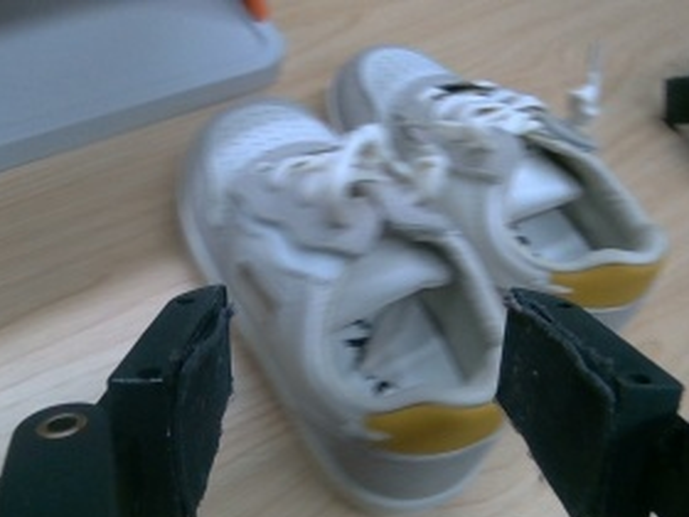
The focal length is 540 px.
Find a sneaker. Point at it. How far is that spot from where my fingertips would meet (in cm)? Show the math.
Where the fingertips would meet: pixel (360, 331), depth ≈ 11.4 cm
Sneaker: pixel (567, 240), depth ≈ 19.5 cm
Ahead = object depth - fingertip depth = 19.5 - 11.4 = 8.1 cm
Right of the fingertips ≈ 8.3 cm
Down from the fingertips ≈ -2.8 cm
Total distance = √(ahead² + right² + down²) = √(8.1² + 8.3² + (-2.8)²) = 11.9 cm
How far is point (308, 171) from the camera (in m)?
0.15
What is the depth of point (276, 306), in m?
0.15
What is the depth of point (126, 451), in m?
0.07
